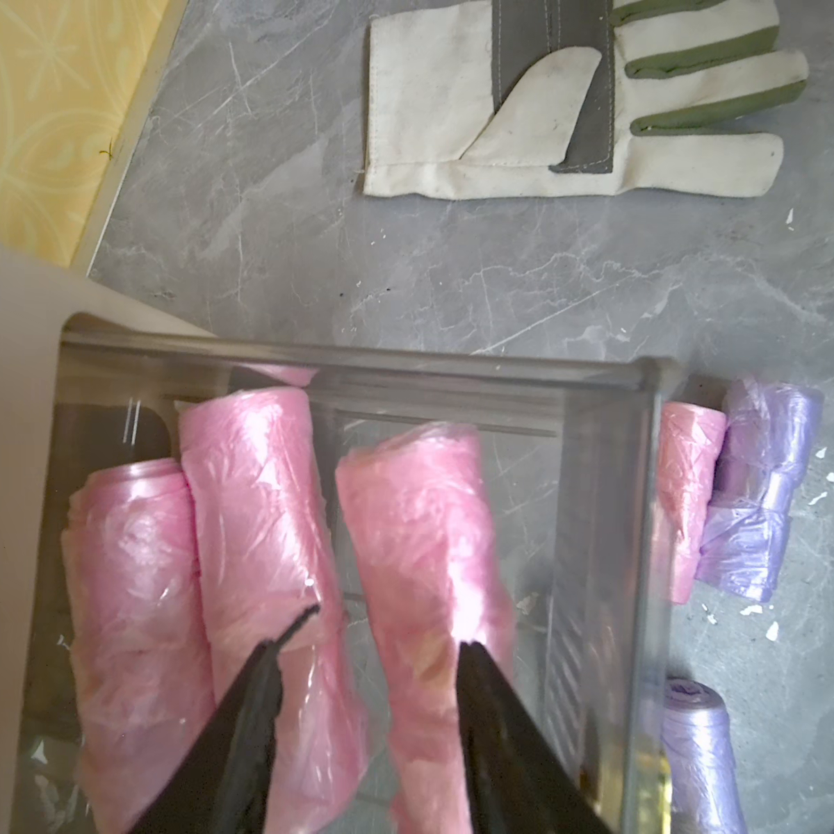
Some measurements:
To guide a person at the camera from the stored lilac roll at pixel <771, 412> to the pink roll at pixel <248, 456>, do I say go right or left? left
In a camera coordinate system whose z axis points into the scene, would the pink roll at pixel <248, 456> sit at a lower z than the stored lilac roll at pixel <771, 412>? yes
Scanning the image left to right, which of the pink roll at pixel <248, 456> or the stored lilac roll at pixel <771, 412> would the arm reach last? the stored lilac roll
